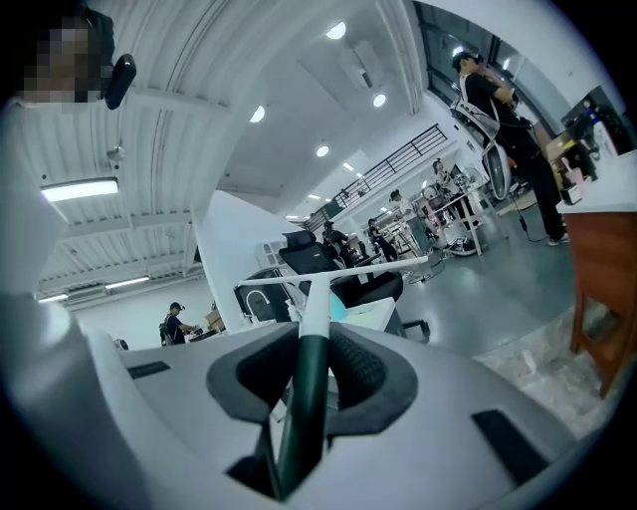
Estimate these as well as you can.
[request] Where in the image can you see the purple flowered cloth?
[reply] This image doesn't seem to have a purple flowered cloth in it.
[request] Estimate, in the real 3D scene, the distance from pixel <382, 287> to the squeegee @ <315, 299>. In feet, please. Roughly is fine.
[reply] Around 3 ft.
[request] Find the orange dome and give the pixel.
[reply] No orange dome in view, so I can't say.
